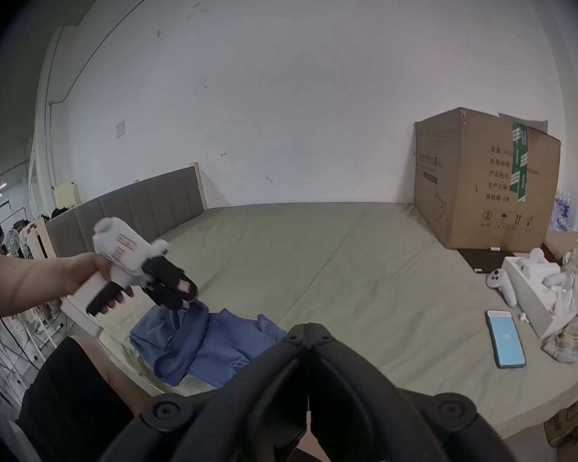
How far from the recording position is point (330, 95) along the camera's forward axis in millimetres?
1038

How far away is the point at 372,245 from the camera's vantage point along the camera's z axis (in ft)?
2.280

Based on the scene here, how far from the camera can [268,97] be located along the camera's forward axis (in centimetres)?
115.0

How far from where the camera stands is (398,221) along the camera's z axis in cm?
87.4

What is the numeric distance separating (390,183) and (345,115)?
491 mm

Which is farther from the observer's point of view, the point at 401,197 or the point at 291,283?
the point at 401,197

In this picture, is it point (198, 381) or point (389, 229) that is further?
point (389, 229)

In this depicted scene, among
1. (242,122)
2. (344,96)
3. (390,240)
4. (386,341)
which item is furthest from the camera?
(242,122)

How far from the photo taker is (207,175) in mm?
1503

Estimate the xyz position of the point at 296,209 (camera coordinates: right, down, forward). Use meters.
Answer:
(0.044, -0.126, 1.202)

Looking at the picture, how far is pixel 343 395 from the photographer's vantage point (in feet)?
0.183

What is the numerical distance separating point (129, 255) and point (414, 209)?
4.035ft

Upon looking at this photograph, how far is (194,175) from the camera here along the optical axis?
1447mm

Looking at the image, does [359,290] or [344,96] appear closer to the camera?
[359,290]

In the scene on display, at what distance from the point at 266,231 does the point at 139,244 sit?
2.142ft

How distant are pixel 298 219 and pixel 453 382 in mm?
921

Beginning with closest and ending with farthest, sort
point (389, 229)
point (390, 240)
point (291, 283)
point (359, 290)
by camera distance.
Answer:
1. point (359, 290)
2. point (291, 283)
3. point (390, 240)
4. point (389, 229)

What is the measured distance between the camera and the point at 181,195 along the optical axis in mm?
1332

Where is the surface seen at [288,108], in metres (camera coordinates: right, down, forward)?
(-0.018, -0.766, 1.144)

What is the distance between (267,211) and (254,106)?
2.347 feet

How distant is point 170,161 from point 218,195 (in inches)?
23.42

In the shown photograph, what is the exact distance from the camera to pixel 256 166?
1.362m

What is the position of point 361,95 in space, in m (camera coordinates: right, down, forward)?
(0.398, -0.797, 0.981)
